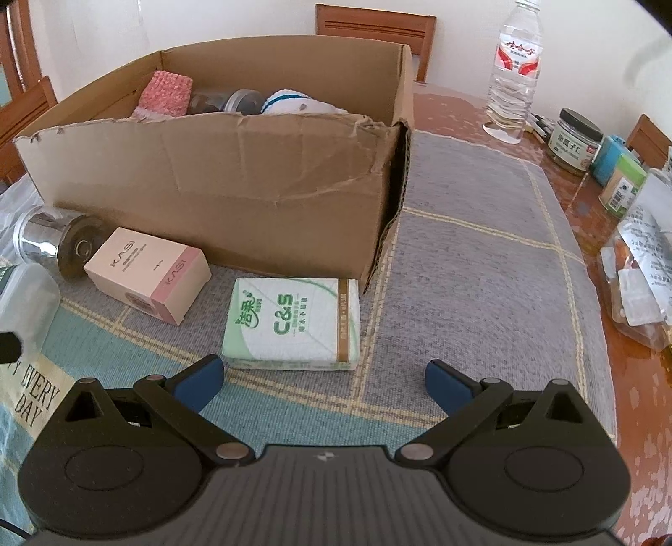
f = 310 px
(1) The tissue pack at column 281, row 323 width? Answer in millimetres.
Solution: 63 mm
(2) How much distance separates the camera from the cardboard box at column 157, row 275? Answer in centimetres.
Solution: 15.4 cm or so.
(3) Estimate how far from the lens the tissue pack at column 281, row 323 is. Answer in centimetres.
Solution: Maybe 14.4 cm.
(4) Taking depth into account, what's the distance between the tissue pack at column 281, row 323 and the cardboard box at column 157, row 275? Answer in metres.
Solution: Just about 0.076 m.
